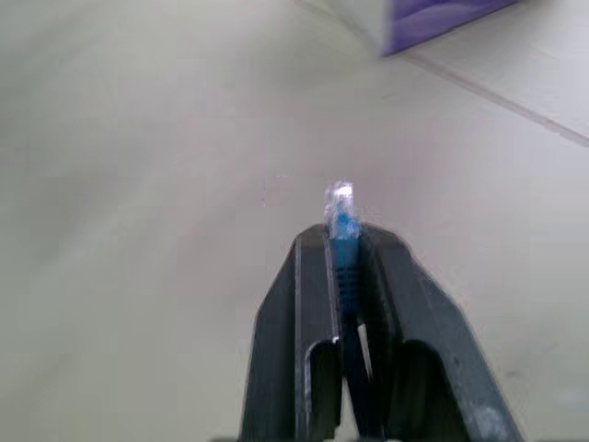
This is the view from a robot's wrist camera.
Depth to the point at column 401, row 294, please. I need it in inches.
2.5
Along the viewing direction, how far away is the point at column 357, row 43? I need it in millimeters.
240
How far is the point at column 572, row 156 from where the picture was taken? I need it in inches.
6.9
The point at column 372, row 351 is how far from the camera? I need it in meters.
0.067
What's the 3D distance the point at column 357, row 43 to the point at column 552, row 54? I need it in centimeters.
11.4
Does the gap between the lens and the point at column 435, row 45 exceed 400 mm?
nope
